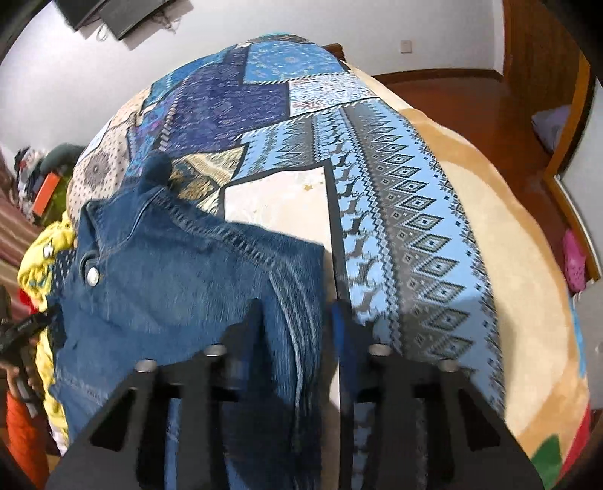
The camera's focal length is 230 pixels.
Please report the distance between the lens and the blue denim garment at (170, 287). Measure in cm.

15.5

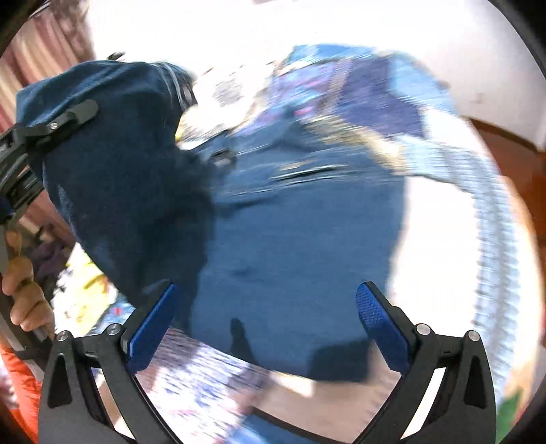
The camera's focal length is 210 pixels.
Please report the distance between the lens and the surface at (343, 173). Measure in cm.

21.8

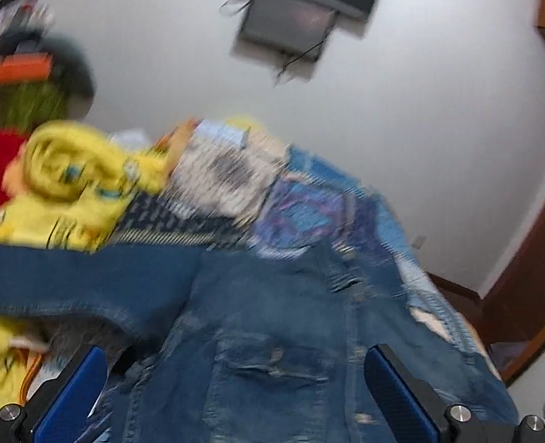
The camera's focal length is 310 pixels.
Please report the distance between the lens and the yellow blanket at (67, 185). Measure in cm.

41.9

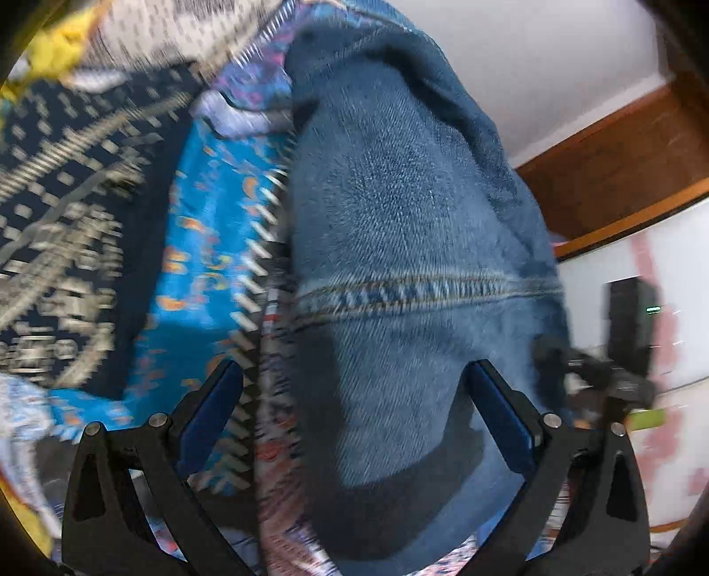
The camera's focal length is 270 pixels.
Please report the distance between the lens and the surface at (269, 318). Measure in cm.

14.1

